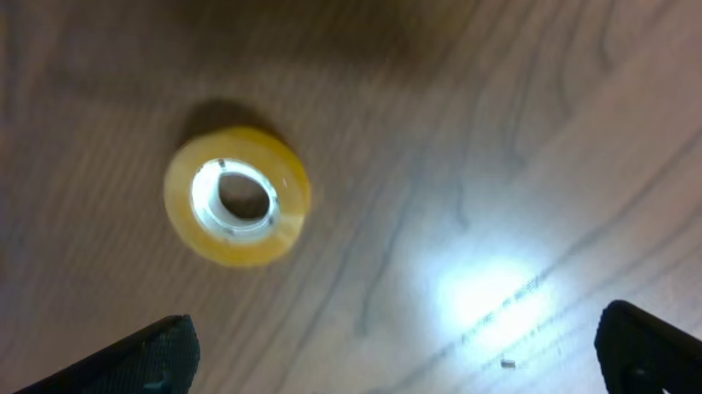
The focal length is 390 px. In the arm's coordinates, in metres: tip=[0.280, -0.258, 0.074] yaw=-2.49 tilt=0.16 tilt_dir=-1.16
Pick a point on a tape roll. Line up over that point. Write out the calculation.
Tape roll: at (239, 242)
Spot straight below the gripper: (376, 227)
Error right in the image ≈ -0.056 m
Error up in the image ≈ -0.001 m
Image right, in the arm's axes = (cos(yaw), sin(yaw)) = (cos(-2.49), sin(-2.49)) = (-0.795, -0.606)
Image up, in the arm's axes = (-sin(yaw), cos(yaw)) = (0.606, -0.795)
Move = error right · image right + error up · image up = -0.056 · (-0.795, -0.606) + (-0.001) · (0.606, -0.795) = (0.044, 0.035) m
New position = tip + move = (0.280, -0.258) + (0.044, 0.035) = (0.324, -0.223) m
Distance to move = √(0.044² + 0.035²) = 0.056 m
Lined up to begin with (within 0.02 m)? 0.056 ≥ 0.02, so no
